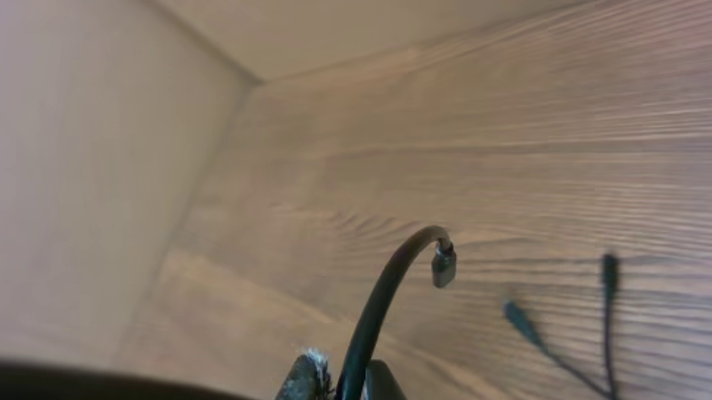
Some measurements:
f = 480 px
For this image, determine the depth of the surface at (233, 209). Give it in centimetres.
82.1

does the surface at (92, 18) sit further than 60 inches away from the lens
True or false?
false

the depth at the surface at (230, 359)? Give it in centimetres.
62.3

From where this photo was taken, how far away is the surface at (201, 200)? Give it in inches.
37.2

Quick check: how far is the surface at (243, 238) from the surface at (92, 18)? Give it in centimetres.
48.4

